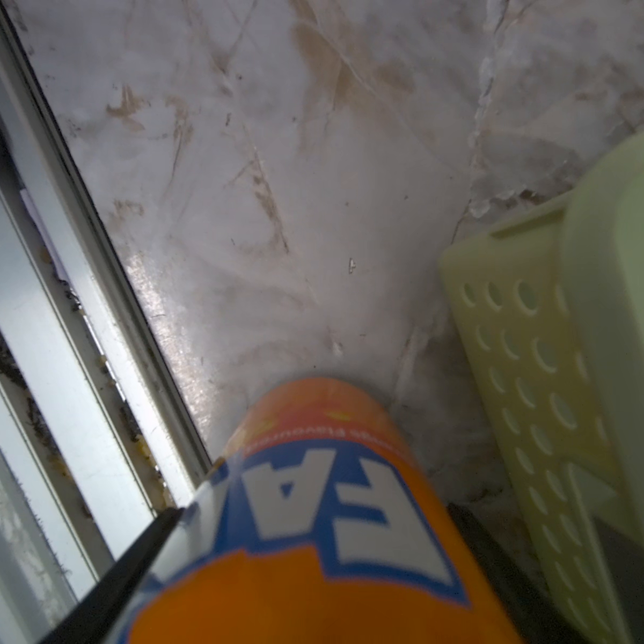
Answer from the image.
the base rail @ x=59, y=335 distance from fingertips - 0.114 meters
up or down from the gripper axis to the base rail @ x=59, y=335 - up
